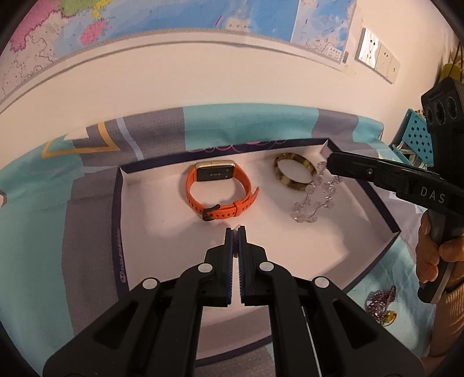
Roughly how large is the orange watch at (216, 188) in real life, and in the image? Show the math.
Physical size ≈ 6.7 cm
Endpoints: (195, 165), (240, 214)
Size in the image = √((240 - 195)² + (214 - 165)²) = 67 px
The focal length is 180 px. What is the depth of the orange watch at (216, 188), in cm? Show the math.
Depth = focal length · physical size / size in the image = 180 · 6.7 / 67 = 18.0 cm
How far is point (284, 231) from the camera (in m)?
0.169
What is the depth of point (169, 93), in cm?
20.7
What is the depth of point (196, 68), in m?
0.195
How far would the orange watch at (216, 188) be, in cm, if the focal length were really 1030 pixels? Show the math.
Depth = focal length · physical size / size in the image = 1030 · 6.7 / 67 = 103.0 cm
